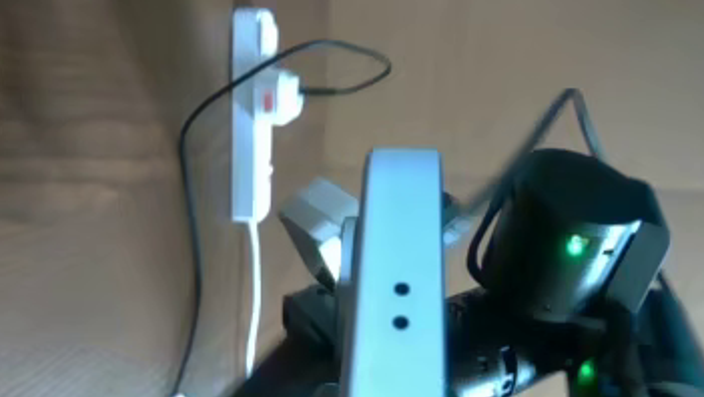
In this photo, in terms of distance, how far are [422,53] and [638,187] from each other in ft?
2.47

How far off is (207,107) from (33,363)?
0.28 metres

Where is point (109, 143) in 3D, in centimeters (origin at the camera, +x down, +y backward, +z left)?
(-3.5, -41.8, 15.3)

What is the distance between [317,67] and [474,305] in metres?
0.74

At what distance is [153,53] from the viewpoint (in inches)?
18.47

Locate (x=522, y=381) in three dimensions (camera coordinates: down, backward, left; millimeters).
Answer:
(85, -298, -79)

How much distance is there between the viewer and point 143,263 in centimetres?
47.5

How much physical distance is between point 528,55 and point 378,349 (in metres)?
0.96

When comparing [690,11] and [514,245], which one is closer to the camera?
[514,245]

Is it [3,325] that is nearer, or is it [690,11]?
[3,325]

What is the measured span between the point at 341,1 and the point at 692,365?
0.84 m

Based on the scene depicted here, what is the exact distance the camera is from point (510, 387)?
294mm

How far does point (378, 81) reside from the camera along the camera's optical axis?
1032 mm

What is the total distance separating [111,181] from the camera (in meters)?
0.42

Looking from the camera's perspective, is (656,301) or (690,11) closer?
(656,301)

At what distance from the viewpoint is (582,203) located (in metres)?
0.27

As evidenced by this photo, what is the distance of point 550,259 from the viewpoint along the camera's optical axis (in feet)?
0.88

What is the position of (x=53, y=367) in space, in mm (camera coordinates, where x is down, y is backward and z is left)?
(96, -376, 169)

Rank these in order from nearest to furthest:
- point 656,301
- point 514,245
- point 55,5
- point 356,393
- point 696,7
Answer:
1. point 356,393
2. point 514,245
3. point 656,301
4. point 55,5
5. point 696,7

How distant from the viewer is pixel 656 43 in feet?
3.05

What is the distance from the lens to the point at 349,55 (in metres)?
1.03

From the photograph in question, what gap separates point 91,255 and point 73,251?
0.067ft

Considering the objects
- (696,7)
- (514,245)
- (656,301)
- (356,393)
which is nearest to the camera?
(356,393)
